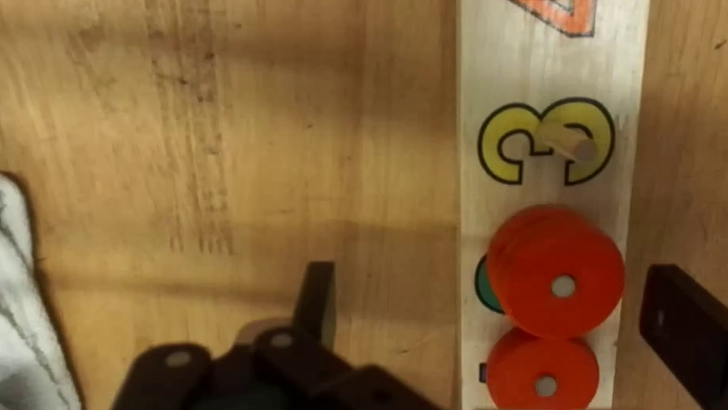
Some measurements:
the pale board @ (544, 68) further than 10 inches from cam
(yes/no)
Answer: No
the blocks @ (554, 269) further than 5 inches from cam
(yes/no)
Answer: Yes
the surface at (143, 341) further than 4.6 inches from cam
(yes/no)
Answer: Yes
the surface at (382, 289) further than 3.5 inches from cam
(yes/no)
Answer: Yes
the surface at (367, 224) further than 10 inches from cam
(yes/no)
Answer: No
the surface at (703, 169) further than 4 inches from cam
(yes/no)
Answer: Yes
